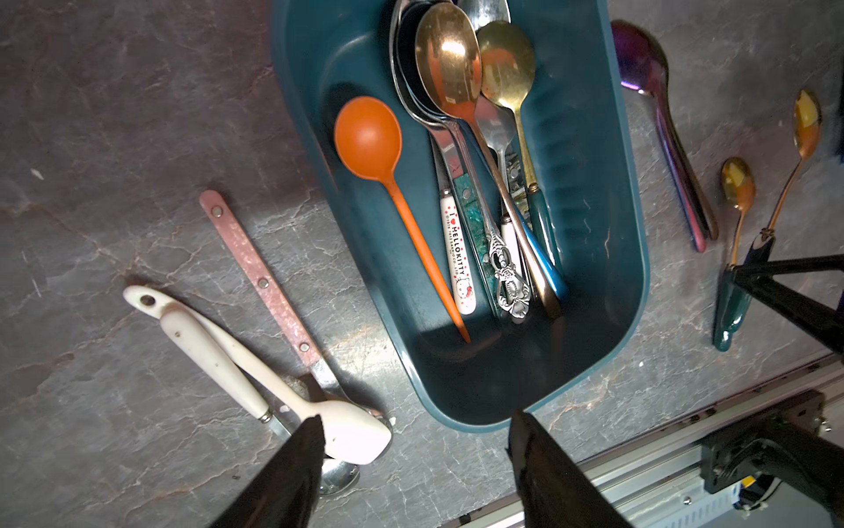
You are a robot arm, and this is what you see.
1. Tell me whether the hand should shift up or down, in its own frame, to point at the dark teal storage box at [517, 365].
down
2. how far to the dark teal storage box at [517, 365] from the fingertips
about 13.5 cm
